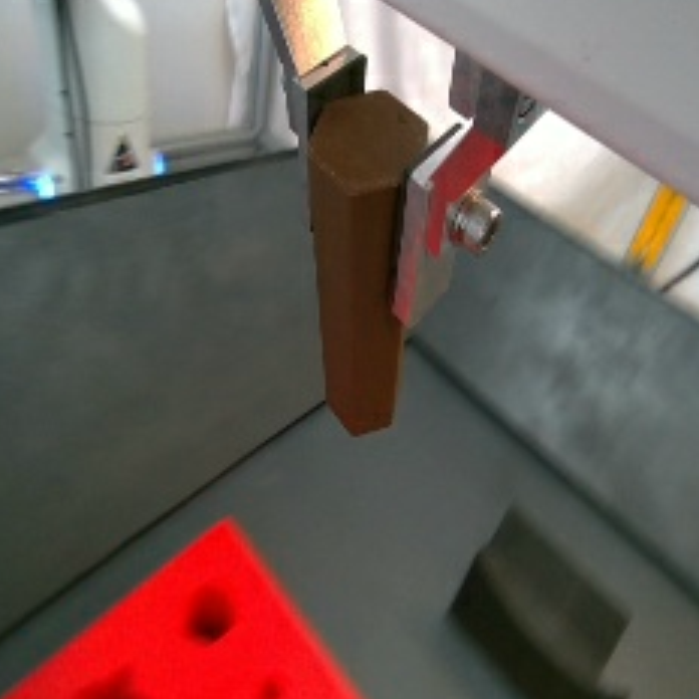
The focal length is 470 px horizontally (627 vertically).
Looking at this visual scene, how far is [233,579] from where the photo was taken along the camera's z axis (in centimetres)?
33.9

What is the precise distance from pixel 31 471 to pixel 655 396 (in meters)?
0.620

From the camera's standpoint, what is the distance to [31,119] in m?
0.757

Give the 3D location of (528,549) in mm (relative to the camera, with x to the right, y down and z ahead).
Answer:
(171, 143, 453)

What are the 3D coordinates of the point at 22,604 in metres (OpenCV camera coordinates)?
(-0.234, 0.137, 0.331)

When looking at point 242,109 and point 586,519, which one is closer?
point 586,519

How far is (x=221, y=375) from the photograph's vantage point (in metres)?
0.452

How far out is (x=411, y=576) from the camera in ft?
1.424

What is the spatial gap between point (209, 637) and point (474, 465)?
1.046ft

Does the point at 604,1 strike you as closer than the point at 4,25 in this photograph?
Yes

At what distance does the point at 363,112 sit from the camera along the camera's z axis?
12.9 cm

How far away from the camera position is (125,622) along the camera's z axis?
0.303 metres

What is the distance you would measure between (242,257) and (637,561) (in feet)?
1.584

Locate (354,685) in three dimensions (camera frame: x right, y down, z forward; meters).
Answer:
(0.003, 0.194, 0.363)

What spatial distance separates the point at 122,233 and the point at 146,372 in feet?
0.301

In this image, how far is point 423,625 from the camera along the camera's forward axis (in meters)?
0.407

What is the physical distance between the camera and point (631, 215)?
25.16 inches

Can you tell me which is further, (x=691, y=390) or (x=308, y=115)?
(x=691, y=390)

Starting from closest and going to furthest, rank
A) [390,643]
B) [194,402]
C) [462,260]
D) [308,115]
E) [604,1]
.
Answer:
[604,1] → [308,115] → [390,643] → [194,402] → [462,260]

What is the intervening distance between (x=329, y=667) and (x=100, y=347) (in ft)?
0.844

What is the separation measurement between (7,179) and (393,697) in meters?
0.601

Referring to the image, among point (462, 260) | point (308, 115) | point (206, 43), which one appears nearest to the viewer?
point (308, 115)

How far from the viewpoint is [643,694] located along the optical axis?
0.415 meters
